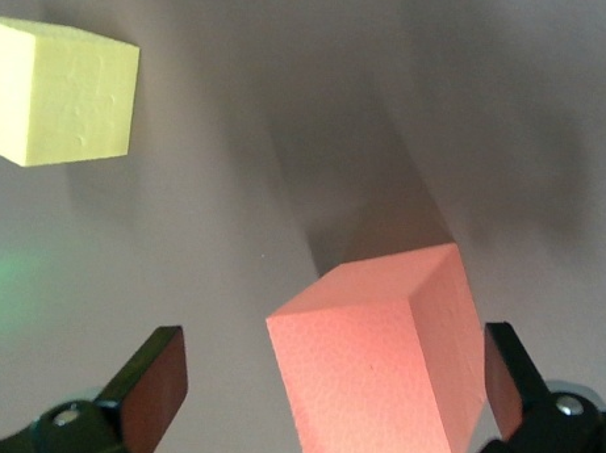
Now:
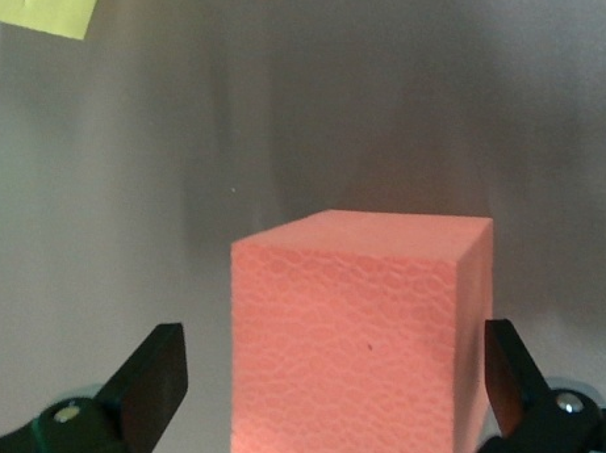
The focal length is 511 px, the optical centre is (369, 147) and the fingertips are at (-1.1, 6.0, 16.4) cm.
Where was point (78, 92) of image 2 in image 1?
[131, 195]
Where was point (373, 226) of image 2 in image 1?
[366, 275]
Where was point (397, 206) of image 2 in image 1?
[389, 250]
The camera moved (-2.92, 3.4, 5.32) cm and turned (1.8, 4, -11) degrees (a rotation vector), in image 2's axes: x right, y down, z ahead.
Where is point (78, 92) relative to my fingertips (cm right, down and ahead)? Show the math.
Match in image 1: (131, 195)
Lens distortion: small
Corrected for the turn = (131, 195) rotated by (-1.8, -4, 11) degrees = (79, 162)
Parallax in y = 162 − 92 = 70 px
Pixels from centre = 162 − 147 = 15 px
Depth = (focal length × move down − pixels from centre × move ahead) / parallax = (511 × 3.4 − 15 × 5.32) / 70 = (1737.4 − 79.8) / 70 = 1657.6 / 70 = 23.7 cm
Right of the camera ≈ -13.7 cm
Down from the camera ≈ -2.6 cm
From the fingertips = (right, down, depth) − fingertips = (-13.7, -2.6, 23.7) − (-1.1, 6.0, 16.4) = (-12.6, -8.6, 7.3) cm
Between the fingers? no
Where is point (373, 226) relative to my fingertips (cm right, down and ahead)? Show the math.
Match in image 1: (366, 275)
Lens distortion: small
Corrected for the turn = (366, 275) rotated by (-1.8, -4, 11) degrees = (304, 286)
Parallax in x = 304 − 373 = -69 px
Pixels from centre = 304 − 369 = -65 px
Depth = (focal length × move right − pixels from centre × move ahead) / parallax = (511 × (-2.92) − (-65) × 5.32) / (-69) = (-1492.12 − (-345.8)) / (-69) = -1146.32 / (-69) = 16.6 cm
Right of the camera = (x − centre x) × depth / focal length = (373 − 369) × 16.6 / 511 = 0.1 cm
Down from the camera = (y − centre y) × depth / focal length = (226 − 147) × 16.6 / 511 = 2.6 cm
From the fingertips = (right, down, depth) − fingertips = (0.1, 2.6, 16.6) − (-1.1, 6.0, 16.4) = (1.2, -3.4, 0.2) cm
Between the fingers? no
